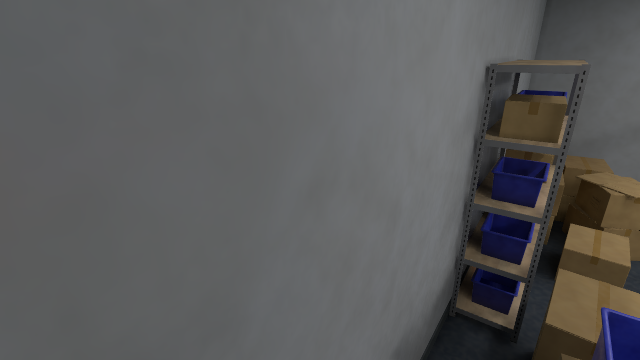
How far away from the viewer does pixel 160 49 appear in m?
0.380

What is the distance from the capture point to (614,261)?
2563 millimetres

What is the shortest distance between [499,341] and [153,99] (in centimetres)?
265.3

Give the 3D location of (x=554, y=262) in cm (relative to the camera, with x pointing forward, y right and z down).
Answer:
(311.1, 221.3, 77.9)

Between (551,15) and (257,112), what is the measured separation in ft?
15.944

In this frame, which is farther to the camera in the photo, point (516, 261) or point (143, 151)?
point (516, 261)

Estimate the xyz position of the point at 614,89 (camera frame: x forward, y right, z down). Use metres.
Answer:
(3.829, 3.421, -1.051)

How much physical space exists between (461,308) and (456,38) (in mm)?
1943

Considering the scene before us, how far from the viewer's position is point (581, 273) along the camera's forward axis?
2.719 m

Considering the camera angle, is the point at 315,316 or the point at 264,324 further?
the point at 315,316

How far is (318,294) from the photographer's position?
0.806m

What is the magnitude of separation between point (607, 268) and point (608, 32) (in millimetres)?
2796

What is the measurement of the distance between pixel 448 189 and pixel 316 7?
53.95 inches

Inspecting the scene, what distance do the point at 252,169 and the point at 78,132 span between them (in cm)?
24.8

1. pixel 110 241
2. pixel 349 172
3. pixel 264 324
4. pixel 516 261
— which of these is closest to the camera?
pixel 110 241

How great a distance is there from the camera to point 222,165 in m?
0.487

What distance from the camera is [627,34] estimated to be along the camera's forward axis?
143.12 inches

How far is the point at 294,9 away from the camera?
0.543 metres

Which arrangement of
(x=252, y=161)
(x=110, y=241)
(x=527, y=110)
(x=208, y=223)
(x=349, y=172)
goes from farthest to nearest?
(x=527, y=110) → (x=349, y=172) → (x=252, y=161) → (x=208, y=223) → (x=110, y=241)

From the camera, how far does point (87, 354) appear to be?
0.383 m

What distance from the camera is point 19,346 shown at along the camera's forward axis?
0.327 meters

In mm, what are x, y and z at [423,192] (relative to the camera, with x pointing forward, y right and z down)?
(1361, 428, 52)

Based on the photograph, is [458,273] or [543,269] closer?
[458,273]
